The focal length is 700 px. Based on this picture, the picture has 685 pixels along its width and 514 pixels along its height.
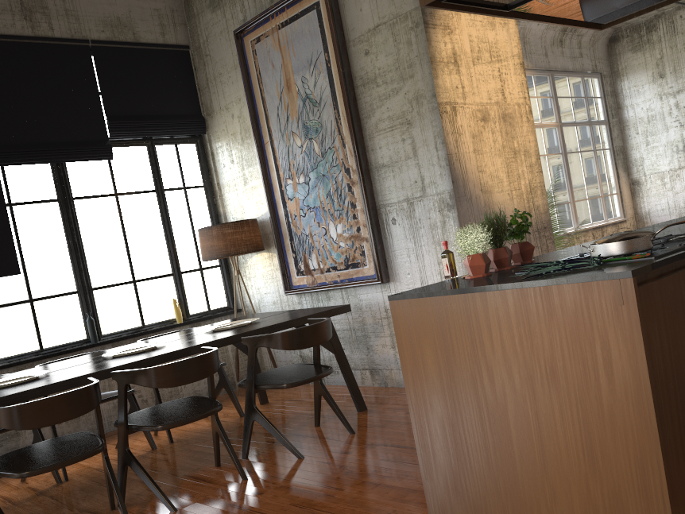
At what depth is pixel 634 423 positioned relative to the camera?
2610 millimetres

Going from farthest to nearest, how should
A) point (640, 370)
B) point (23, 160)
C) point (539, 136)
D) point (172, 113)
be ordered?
point (539, 136)
point (172, 113)
point (23, 160)
point (640, 370)

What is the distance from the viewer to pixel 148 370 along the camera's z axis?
4.68 meters

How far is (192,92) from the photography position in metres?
9.04

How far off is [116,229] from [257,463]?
3933 millimetres

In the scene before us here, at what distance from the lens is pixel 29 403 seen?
13.4 feet

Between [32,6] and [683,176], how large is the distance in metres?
13.5

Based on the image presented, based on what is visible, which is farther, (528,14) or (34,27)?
(34,27)

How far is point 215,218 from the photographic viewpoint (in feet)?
29.9

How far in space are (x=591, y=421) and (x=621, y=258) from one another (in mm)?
700

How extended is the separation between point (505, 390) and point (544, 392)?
0.19 meters

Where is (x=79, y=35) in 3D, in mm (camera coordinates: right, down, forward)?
(-2981, -2512, 8130)

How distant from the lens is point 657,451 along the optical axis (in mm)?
2558

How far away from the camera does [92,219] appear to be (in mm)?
8064

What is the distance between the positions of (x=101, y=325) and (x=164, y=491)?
10.8ft

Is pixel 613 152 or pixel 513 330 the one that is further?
pixel 613 152

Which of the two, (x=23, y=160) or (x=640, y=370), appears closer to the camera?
(x=640, y=370)

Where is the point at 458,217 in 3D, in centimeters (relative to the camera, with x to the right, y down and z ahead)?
(104, -36, 638)

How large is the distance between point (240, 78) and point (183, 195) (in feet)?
5.28

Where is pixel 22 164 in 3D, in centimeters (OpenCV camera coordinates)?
(-339, -98, 753)

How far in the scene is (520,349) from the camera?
2.94 metres

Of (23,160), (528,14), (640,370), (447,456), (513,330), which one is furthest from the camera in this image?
(23,160)

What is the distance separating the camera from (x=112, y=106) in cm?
830
